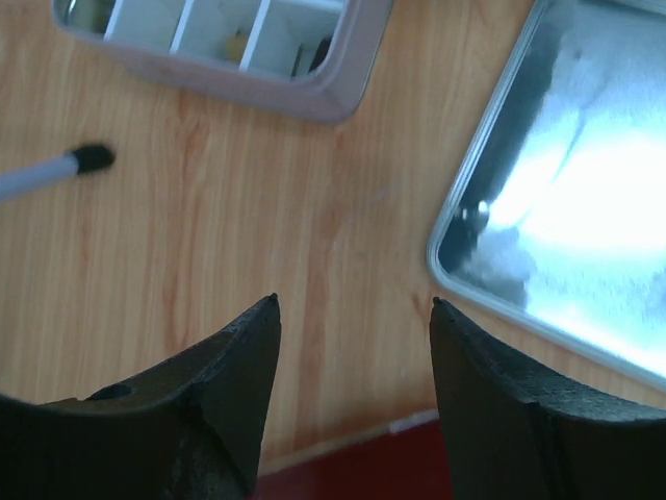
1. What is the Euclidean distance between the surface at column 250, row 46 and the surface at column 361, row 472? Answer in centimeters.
23.7
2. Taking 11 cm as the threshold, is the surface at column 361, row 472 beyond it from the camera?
yes
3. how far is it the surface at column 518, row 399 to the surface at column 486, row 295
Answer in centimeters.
17.6
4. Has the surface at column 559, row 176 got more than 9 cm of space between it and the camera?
yes
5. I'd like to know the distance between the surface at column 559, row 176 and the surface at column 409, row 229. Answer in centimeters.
8.5
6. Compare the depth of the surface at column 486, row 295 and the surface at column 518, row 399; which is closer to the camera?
surface at column 518, row 399
